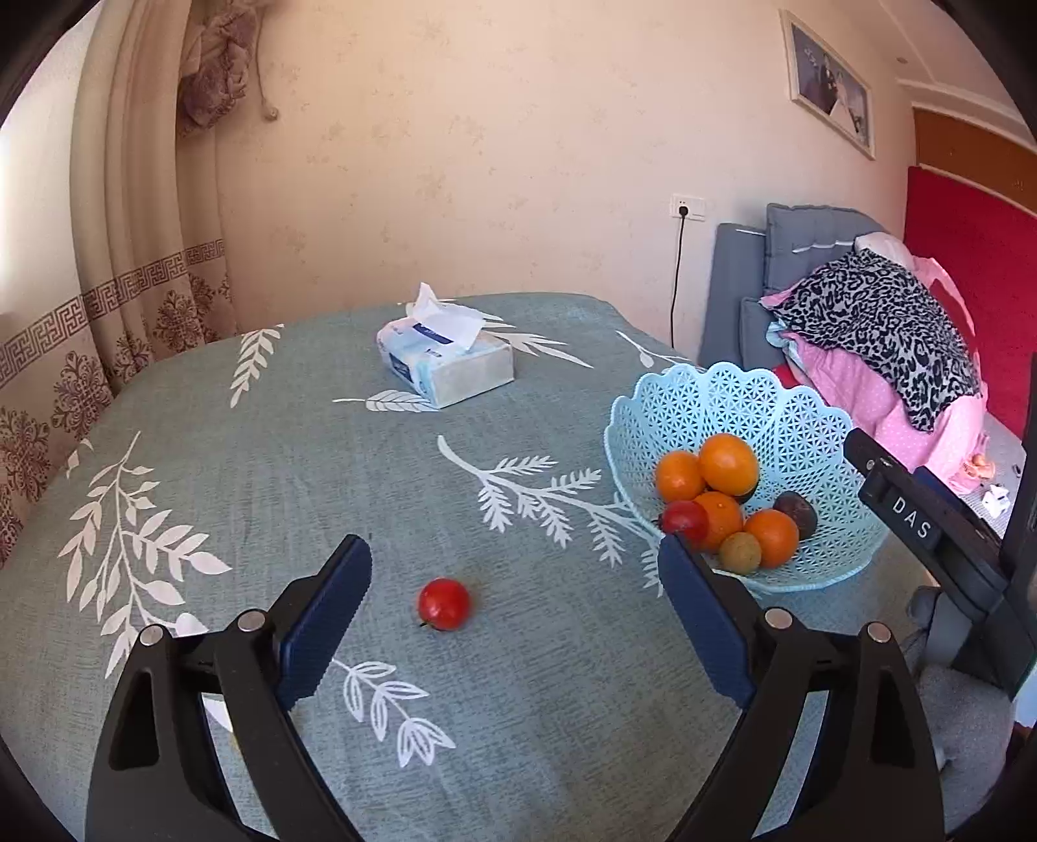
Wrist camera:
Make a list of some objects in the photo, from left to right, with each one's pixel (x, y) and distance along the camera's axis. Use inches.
- red cherry tomato: [444, 604]; 7.3 in
- tissue pack: [445, 373]; 13.8 in
- orange fruit: [678, 475]; 9.8 in
- red cherry tomato: [689, 518]; 8.1 in
- white wall socket: [696, 206]; 48.7 in
- orange fruit: [724, 515]; 8.5 in
- orange fruit: [728, 464]; 8.9 in
- gray cushion: [738, 262]; 51.2 in
- brown kiwi fruit: [740, 553]; 7.5 in
- gray cushion: [756, 352]; 51.4 in
- orange fruit: [777, 534]; 7.7 in
- dark purple fruit: [791, 503]; 8.6 in
- light blue plastic basket: [796, 440]; 10.9 in
- gray cushion: [800, 239]; 44.9 in

